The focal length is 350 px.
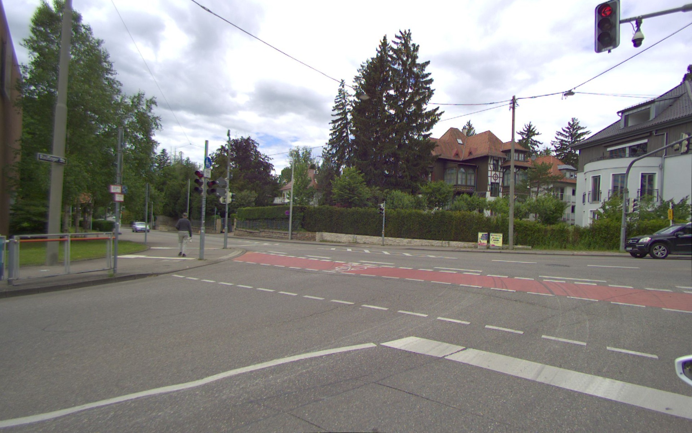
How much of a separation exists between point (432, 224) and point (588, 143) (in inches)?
898

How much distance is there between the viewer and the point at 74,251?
42.0 feet

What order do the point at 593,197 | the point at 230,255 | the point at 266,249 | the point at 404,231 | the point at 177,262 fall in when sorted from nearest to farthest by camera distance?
the point at 177,262 → the point at 230,255 → the point at 266,249 → the point at 404,231 → the point at 593,197

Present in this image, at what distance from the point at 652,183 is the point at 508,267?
2851 cm

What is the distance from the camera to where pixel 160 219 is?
247 feet

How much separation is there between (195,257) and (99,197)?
11.7 m

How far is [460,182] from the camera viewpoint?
5167 centimetres

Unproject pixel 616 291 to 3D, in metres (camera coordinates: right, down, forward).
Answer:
(5.71, 1.48, 7.57)

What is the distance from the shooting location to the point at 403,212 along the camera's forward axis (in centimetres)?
2901

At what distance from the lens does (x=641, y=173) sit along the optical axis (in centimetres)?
3045

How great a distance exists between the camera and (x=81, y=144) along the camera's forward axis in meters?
17.5

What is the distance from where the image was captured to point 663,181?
29503 millimetres

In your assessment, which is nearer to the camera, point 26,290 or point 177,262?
point 26,290

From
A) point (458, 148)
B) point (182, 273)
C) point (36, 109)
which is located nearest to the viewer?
point (182, 273)

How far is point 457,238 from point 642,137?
20.4 m

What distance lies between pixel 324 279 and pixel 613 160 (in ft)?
110

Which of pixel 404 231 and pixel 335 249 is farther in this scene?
pixel 404 231

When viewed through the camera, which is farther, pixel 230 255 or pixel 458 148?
pixel 458 148

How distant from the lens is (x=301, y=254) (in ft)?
47.8

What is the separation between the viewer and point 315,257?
13674mm

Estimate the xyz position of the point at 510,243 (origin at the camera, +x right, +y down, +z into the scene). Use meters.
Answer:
(11.13, 1.62, 24.43)

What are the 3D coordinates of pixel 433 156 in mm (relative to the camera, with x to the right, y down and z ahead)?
(10379, -7367, 43687)

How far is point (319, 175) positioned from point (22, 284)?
58.9m
